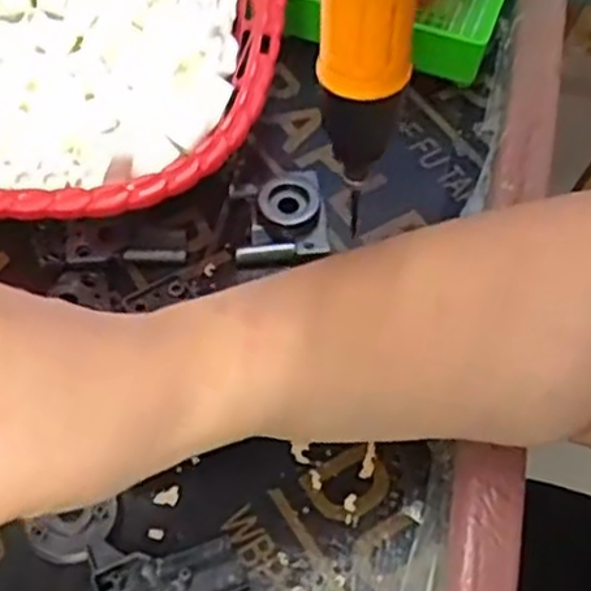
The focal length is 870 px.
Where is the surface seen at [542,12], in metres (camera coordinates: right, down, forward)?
(0.154, -0.177, 0.558)

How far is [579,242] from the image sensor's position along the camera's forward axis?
1.156 feet

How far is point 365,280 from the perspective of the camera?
1.067 feet

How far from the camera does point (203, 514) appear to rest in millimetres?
377

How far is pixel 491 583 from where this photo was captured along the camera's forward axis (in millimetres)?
357

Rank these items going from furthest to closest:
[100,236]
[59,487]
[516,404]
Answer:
[100,236]
[516,404]
[59,487]

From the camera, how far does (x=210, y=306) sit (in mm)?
297

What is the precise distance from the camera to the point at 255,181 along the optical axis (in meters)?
0.472

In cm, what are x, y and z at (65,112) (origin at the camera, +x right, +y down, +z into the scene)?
(-11.8, -9.3, 44.4)

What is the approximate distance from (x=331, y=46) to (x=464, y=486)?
7.67 inches

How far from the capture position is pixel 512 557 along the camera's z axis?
1.196 feet

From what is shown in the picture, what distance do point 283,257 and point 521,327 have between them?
0.509 feet

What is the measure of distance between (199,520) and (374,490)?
0.254 ft

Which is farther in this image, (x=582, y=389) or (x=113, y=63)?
(x=113, y=63)

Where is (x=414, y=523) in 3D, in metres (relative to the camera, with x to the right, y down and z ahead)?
(0.051, 0.098, 0.377)

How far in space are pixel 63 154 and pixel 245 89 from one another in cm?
9.8

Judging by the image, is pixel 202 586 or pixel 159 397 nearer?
pixel 159 397

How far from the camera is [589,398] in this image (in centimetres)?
34.7

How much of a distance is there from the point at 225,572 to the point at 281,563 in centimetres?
2.4

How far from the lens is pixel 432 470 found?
38.9cm

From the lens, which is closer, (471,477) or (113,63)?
(471,477)

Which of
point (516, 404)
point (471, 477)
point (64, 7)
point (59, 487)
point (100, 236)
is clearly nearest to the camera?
point (59, 487)

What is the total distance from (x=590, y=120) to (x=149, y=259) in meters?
1.227
